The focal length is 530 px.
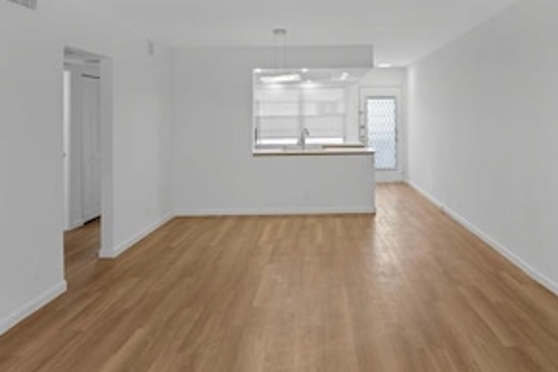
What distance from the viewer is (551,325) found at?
144 inches

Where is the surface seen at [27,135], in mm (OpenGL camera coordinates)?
(-1832, 407, -4106)

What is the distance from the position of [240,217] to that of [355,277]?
3262mm

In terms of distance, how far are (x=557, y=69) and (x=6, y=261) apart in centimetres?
431

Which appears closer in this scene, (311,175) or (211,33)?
(211,33)

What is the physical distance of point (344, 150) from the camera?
27.1 ft

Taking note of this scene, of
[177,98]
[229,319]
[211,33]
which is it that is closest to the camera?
[229,319]

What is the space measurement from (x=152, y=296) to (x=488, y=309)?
2.64 metres

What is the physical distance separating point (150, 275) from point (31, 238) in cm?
123

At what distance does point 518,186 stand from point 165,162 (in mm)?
4759

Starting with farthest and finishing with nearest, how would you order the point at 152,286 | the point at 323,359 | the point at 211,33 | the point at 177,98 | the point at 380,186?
the point at 380,186, the point at 177,98, the point at 211,33, the point at 152,286, the point at 323,359

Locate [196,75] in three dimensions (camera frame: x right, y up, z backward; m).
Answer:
(-1.18, 1.65, -7.79)

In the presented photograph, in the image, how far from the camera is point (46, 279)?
4.52m

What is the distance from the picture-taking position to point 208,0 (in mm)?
4616

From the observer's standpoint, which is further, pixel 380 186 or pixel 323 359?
pixel 380 186

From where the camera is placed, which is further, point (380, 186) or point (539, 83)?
point (380, 186)

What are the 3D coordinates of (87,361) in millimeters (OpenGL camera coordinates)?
(-1110, -1005, -3468)

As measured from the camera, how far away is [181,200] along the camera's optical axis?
8.08 m

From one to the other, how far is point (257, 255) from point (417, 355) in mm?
2666

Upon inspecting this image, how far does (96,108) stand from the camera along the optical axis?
7.59 meters

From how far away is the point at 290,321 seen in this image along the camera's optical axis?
396cm

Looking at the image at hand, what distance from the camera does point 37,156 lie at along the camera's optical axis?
168 inches

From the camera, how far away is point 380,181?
38.0 feet
